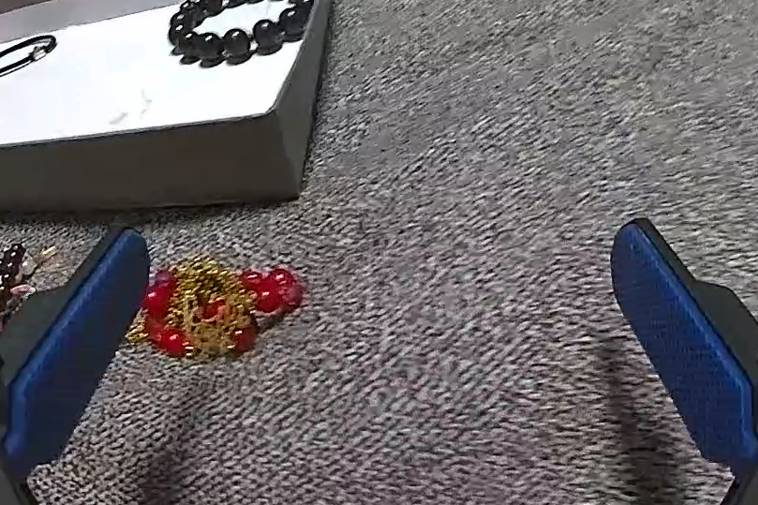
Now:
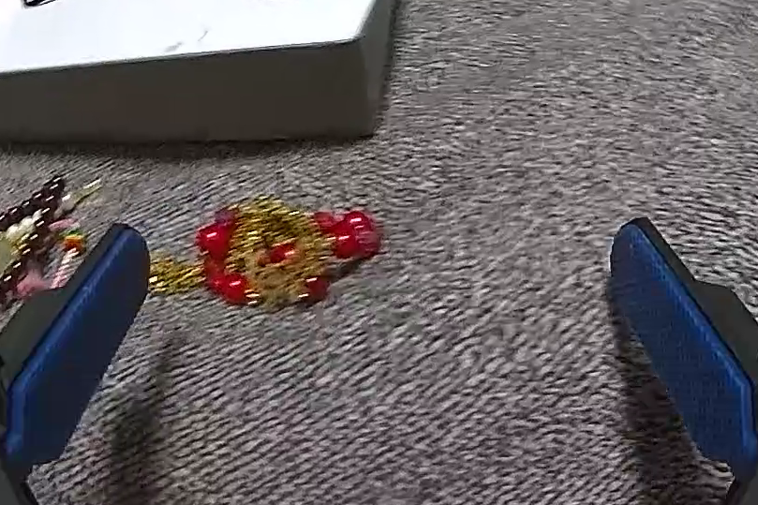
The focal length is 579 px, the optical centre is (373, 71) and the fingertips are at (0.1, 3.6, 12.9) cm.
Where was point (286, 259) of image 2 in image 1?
[218, 314]
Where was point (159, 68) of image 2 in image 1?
[104, 142]
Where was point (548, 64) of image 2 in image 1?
[461, 119]
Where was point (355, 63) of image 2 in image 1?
[273, 133]
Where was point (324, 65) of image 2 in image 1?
[245, 136]
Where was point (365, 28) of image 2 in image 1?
[281, 99]
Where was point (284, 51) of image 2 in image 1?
[208, 125]
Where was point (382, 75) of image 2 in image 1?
[308, 139]
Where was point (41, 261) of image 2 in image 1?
[4, 322]
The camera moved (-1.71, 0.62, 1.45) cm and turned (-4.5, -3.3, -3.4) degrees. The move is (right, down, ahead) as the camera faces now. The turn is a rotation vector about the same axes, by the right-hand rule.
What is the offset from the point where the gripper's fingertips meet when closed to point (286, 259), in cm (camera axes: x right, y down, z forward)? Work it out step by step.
In image 1: (218, 314)
Lens distortion: too large to triangulate
Depth ≈ 14.1 cm
Right of the camera ≈ -2.2 cm
Down from the camera ≈ 4.8 cm
Offset = (right, down, depth) − fingertips = (-2.2, 4.8, 14.1) − (0.1, 3.6, 12.9) = (-2.3, 1.2, 1.2) cm
Between the fingers? maybe
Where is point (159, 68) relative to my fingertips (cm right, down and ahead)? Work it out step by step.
In image 1: (104, 142)
Lens distortion: too large to triangulate
Depth ≈ 17.3 cm
Right of the camera ≈ -6.7 cm
Down from the camera ≈ -0.1 cm
Offset = (right, down, depth) − fingertips = (-6.7, -0.1, 17.3) − (0.1, 3.6, 12.9) = (-6.8, -3.7, 4.4) cm
Between the fingers? no
